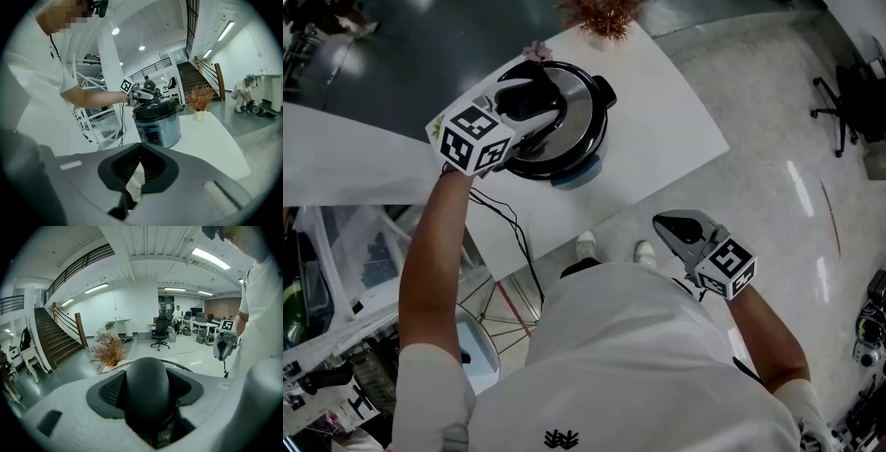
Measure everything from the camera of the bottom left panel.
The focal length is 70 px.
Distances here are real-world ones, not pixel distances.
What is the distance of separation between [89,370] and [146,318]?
2.762 meters

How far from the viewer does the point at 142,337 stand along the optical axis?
3.218 m

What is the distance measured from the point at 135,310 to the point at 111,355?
111.86 inches

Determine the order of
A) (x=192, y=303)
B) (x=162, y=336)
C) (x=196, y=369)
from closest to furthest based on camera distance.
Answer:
(x=196, y=369) → (x=162, y=336) → (x=192, y=303)

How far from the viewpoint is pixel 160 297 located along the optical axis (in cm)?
472.3

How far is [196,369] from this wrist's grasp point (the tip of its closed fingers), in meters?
1.729

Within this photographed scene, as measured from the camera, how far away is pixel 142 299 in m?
2.711

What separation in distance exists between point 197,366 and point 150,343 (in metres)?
1.824

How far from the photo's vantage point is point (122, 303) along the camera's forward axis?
2.766m

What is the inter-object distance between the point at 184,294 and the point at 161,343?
177.65 inches

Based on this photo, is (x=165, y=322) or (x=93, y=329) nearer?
(x=165, y=322)

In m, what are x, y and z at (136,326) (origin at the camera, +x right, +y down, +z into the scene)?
(-0.340, -0.535, 3.102)

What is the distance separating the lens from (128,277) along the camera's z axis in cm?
227.3

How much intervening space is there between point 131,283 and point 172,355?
10.796 feet

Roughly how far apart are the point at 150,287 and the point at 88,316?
11.213ft

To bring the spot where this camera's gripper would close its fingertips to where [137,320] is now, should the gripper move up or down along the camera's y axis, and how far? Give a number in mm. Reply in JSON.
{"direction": "up", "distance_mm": 843}

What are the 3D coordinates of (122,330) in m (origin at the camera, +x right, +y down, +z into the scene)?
(-1.026, -0.326, 3.044)

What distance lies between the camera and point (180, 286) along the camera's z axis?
292.2 cm

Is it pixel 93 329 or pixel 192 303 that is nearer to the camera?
pixel 93 329

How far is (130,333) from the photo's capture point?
2825 millimetres

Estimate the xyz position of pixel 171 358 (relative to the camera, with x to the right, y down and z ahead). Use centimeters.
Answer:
(24.8, 18.5, 55.0)

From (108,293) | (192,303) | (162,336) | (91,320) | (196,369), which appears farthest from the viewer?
(192,303)

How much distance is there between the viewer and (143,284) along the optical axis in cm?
247.4

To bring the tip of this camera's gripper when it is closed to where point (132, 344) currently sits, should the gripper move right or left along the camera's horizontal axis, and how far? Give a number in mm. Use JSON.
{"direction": "left", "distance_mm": 352}

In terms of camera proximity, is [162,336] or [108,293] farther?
[108,293]

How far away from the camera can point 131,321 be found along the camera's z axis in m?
3.027

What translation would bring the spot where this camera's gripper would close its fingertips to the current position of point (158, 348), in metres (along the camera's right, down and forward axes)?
(0.487, 0.291, 2.063)
